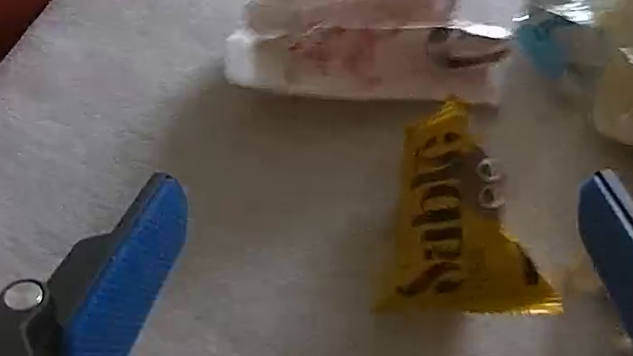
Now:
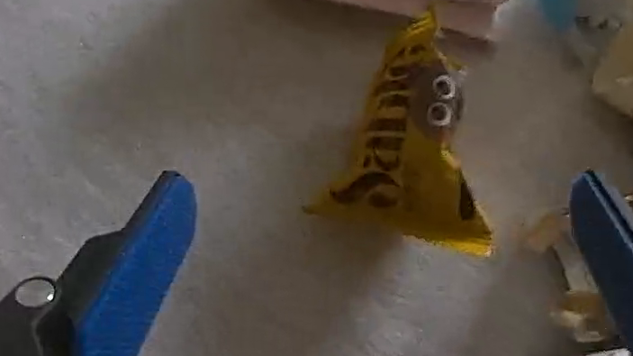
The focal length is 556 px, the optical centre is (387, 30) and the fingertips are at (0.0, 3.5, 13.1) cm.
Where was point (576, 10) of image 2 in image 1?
[564, 58]
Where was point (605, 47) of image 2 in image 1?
[595, 86]
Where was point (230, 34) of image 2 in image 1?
[249, 153]
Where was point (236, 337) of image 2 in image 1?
out of view
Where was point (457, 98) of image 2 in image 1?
[501, 178]
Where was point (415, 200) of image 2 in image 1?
[481, 279]
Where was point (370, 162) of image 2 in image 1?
[432, 255]
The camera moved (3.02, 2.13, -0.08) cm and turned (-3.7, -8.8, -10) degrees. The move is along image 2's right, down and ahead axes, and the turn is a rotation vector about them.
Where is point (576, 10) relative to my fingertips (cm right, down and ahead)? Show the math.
Same point in image 1: (564, 58)
Lens distortion: small
Without the rotation = (564, 58) rotated by (3.7, 8.8, 10) degrees = (658, 63)
Parallax in x = 658 - 576 = 82 px
Pixels from centre = 658 - 387 = 271 px
Depth = (focal length * move right - pixels from centre * move ahead) / parallax = (556 * 3.02 - 271 * (-0.08)) / 82 = (1679.12 - (-21.68)) / 82 = 1700.8 / 82 = 20.7 cm
Right of the camera ≈ 7.3 cm
Down from the camera ≈ -0.8 cm
Offset = (right, down, depth) - fingertips = (7.3, -0.8, 20.7) - (0.0, 3.5, 13.1) = (7.3, -4.3, 7.6) cm
Between the fingers? no
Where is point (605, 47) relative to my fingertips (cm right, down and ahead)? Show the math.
Same point in image 1: (595, 86)
Lens distortion: small
Without the rotation = (595, 86) rotated by (3.7, 8.8, 10) degrees = (686, 98)
Parallax in x = 686 - 605 = 81 px
Pixels from centre = 686 - 387 = 299 px
Depth = (focal length * move right - pixels from centre * move ahead) / parallax = (556 * 3.02 - 299 * (-0.08)) / 81 = (1679.12 - (-23.92)) / 81 = 1703.04 / 81 = 21.0 cm
Right of the camera ≈ 8.7 cm
Down from the camera ≈ 0.7 cm
Offset = (right, down, depth) - fingertips = (8.7, 0.7, 21.0) - (0.0, 3.5, 13.1) = (8.7, -2.8, 7.9) cm
Between the fingers? no
